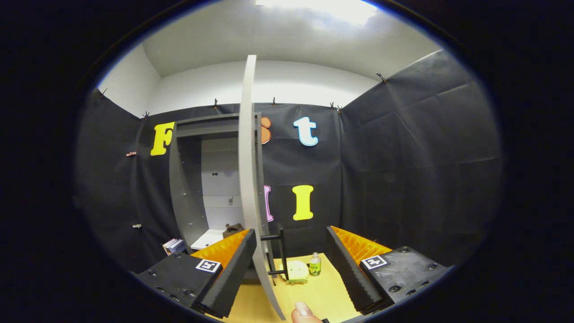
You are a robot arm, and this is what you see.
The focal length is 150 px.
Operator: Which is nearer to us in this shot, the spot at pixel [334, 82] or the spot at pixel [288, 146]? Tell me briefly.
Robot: The nearer one is the spot at pixel [288, 146].
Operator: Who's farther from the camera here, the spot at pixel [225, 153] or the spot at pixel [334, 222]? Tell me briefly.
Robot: The spot at pixel [334, 222] is the more distant one.
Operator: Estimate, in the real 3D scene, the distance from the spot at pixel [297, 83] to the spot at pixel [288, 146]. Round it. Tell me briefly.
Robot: It's about 81 centimeters.
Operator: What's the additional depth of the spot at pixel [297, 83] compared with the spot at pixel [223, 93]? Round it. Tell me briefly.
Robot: The spot at pixel [297, 83] sits 20 centimeters further back.
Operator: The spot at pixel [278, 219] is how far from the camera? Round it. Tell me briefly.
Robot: I'd say 103 centimeters.
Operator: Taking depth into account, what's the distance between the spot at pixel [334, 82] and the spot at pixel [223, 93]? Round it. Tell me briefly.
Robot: I get 118 centimeters.
